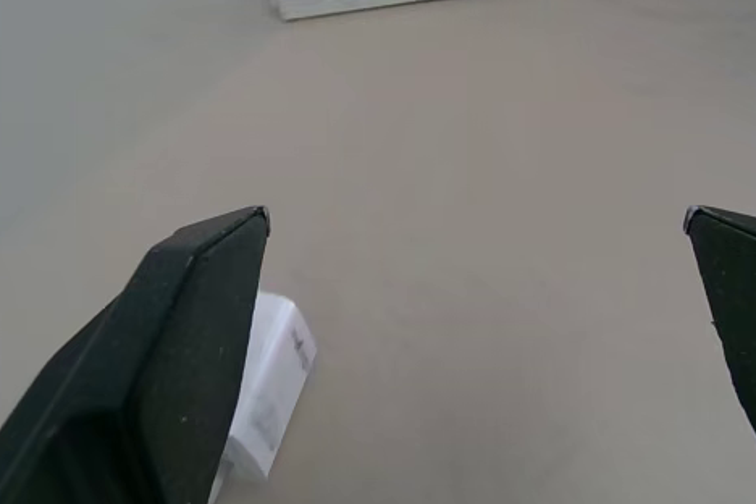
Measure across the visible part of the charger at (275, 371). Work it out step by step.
Real span ~ 5.5 cm
Edge pixels: (250, 479), (292, 302)
Span in pixels = sqrt((292 - 250)**2 + (479 - 302)**2) = 182 px
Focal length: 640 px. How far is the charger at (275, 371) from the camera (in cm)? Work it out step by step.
Depth = focal length * real span / span in pixels = 640 * 5.5 / 182 = 19.3 cm
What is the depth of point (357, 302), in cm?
23.3
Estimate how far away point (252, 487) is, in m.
0.189
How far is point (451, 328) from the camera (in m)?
0.222
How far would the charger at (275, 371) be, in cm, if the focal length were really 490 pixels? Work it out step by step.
Depth = focal length * real span / span in pixels = 490 * 5.5 / 182 = 14.8 cm
